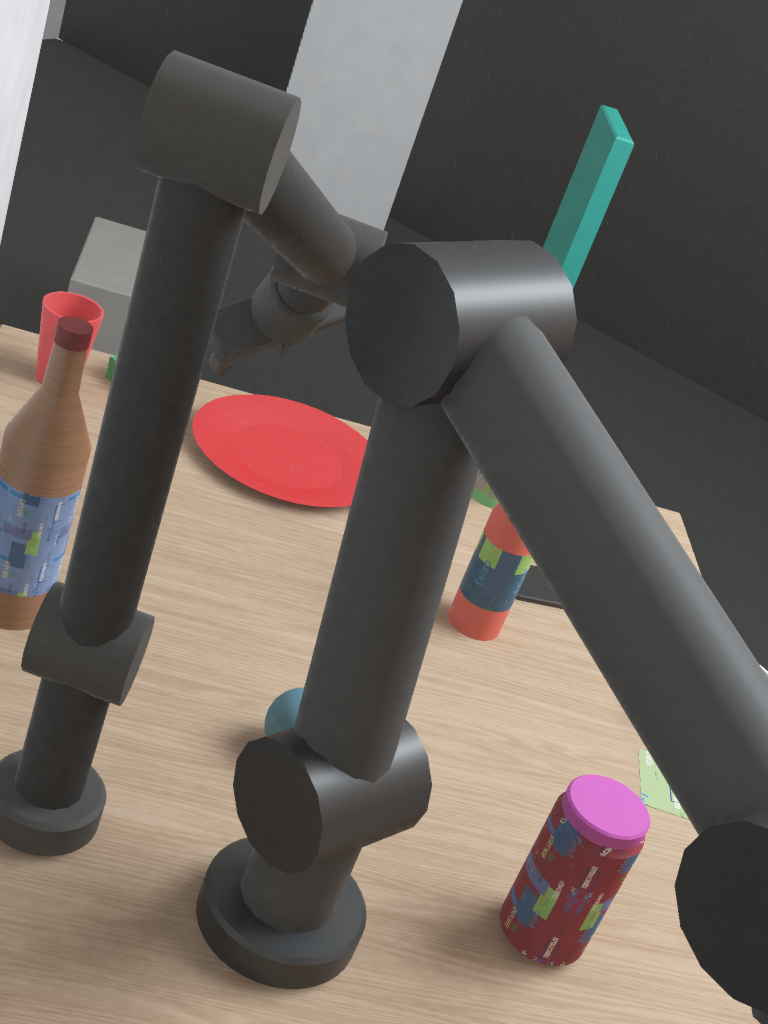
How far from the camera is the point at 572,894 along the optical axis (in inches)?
47.11

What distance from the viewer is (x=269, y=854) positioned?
1.090 metres

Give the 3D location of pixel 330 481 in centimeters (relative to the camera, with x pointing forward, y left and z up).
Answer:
(178.0, 6.3, 3.6)

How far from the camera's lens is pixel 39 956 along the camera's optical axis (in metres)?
1.091

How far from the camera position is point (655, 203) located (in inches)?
187.89

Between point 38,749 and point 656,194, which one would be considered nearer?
point 38,749

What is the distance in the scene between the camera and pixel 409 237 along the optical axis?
5.162m

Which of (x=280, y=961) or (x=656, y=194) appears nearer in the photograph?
(x=280, y=961)

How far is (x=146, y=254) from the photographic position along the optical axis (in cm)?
90.1

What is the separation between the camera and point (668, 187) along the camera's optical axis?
4.735 metres

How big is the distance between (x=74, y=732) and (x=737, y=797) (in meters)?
0.541

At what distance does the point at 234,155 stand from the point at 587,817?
1.979ft

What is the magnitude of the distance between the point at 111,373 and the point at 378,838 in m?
0.879

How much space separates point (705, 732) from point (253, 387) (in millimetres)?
3174

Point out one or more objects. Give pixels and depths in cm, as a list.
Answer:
- jar (574, 870): 118.6 cm
- bottle (42, 478): 129.4 cm

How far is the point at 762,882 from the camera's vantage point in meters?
0.746

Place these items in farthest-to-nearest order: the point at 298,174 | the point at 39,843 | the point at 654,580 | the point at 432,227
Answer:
the point at 432,227
the point at 39,843
the point at 298,174
the point at 654,580

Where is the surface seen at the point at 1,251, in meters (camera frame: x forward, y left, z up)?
(4.080, 1.038, 0.707)
